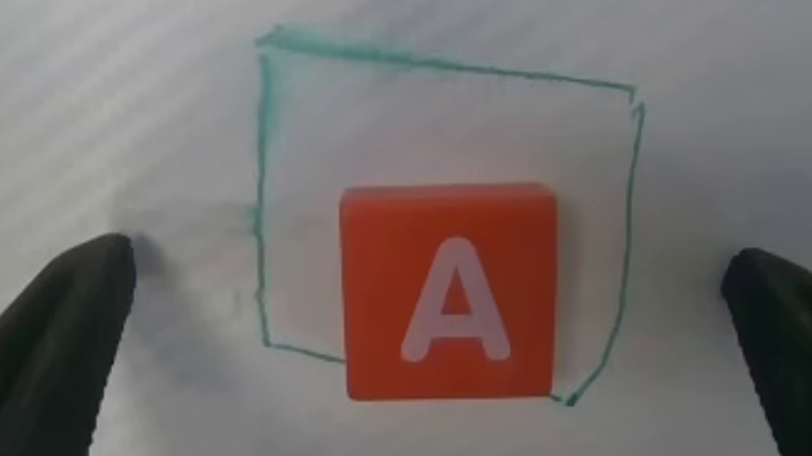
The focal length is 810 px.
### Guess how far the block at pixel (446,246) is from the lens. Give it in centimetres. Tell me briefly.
The z-distance from the camera to the block at pixel (446,246) is 11.0 centimetres.

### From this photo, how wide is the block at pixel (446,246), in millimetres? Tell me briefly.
From the image, the width of the block at pixel (446,246) is estimated at 29 millimetres.

